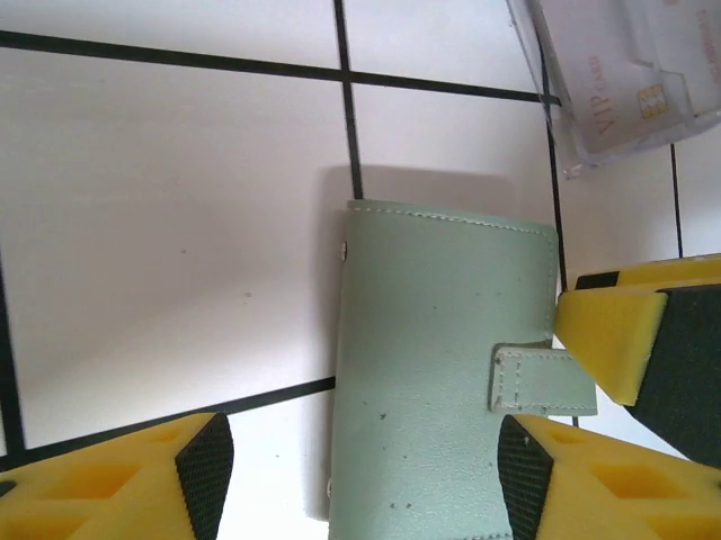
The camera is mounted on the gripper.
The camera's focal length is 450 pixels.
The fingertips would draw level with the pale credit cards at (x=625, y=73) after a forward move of 12.7 centimetres.
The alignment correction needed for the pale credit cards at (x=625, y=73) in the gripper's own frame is 10.6 centimetres to the right and 6.5 centimetres up.
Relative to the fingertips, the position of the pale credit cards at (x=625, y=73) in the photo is higher.
